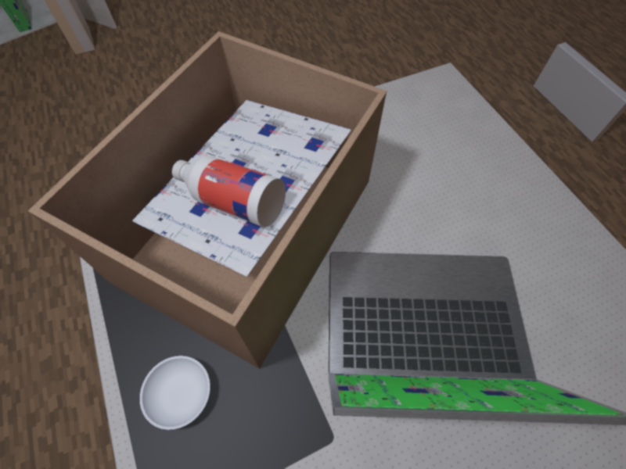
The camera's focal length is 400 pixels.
Given the bottle at (233, 189) and the surface at (119, 295), return the one farther from the camera.
A. the surface at (119, 295)
B. the bottle at (233, 189)
A
For this photo, is the surface at (336, 159) or the laptop at (438, 343) closer to the camera?
A. the surface at (336, 159)
B. the laptop at (438, 343)
A
Is the bowl at (174, 392) less than 76 cm out from the lens?
A. Yes
B. No
A
how far between the bowl at (174, 392) and the laptop at (438, 343)
A. 19 cm
B. 40 cm
B
Given the surface at (8, 81) and the surface at (252, 318), return the one closer to the camera.
A. the surface at (8, 81)
B. the surface at (252, 318)
B
Tell me how far into the scene the surface at (415, 440) sits, measured from the camera.
A. 26 cm
B. 38 cm
C. 56 cm
D. 82 cm
C
how far is the bottle at (233, 189) from the surface at (336, 159) in real life
A. 14 cm
B. 7 cm
C. 4 cm
A
